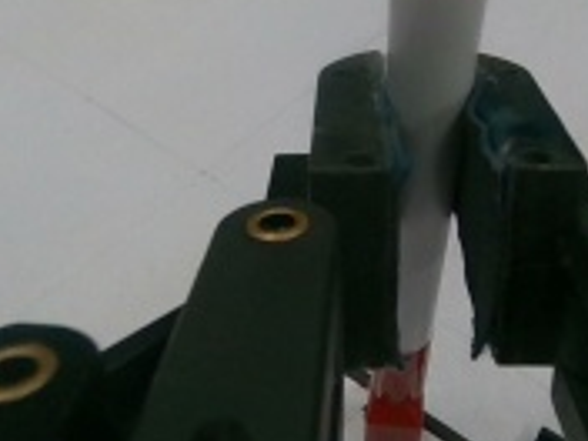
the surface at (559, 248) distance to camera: 81 millimeters
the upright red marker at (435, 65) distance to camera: 90 millimeters
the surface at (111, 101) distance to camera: 239 millimeters
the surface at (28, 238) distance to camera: 205 millimeters
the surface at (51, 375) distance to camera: 64 millimeters
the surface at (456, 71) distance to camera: 90 millimeters
